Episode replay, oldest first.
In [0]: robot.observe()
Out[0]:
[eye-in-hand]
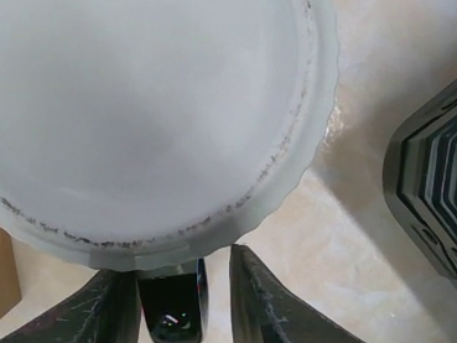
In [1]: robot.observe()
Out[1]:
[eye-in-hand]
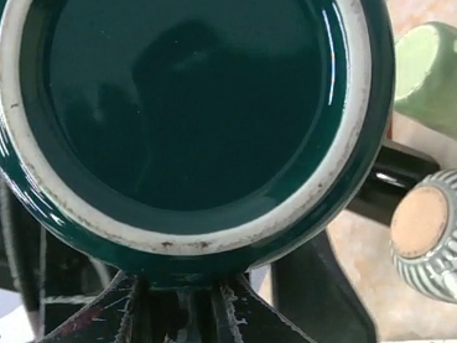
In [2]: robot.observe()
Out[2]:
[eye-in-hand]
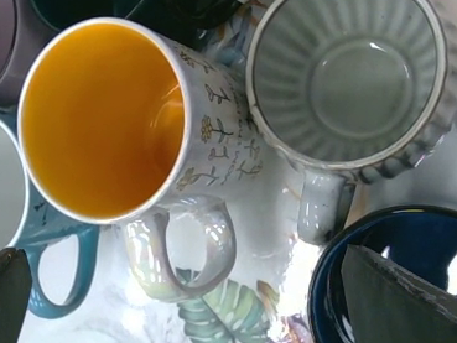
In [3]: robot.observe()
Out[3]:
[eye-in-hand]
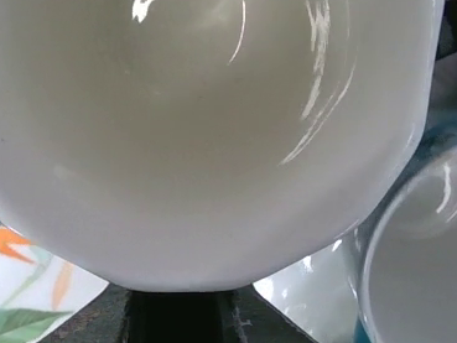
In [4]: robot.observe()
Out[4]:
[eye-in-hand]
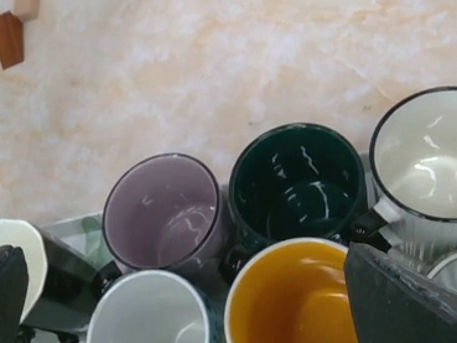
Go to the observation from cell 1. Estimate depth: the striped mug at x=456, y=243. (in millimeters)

382 mm

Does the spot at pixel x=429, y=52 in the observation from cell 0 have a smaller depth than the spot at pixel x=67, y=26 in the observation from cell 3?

Nope

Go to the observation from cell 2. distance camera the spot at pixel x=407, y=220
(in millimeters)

220 mm

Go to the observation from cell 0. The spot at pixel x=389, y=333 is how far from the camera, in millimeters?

203 mm

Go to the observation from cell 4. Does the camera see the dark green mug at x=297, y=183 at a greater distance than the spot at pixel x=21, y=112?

Nope

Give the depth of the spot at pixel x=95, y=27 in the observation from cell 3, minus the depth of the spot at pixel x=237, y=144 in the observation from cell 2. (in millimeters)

-157 mm

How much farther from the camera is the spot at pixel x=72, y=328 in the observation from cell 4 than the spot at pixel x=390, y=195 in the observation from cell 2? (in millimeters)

104 mm

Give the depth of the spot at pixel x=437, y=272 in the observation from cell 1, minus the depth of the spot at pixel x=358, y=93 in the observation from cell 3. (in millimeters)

300 mm

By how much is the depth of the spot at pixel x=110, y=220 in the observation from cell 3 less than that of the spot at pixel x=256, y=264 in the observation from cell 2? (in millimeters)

236 mm

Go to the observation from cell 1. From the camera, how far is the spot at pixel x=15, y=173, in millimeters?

97 mm

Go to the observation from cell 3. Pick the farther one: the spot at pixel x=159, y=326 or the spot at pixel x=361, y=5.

The spot at pixel x=159, y=326

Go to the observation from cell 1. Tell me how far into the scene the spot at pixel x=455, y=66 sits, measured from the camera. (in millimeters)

449 mm

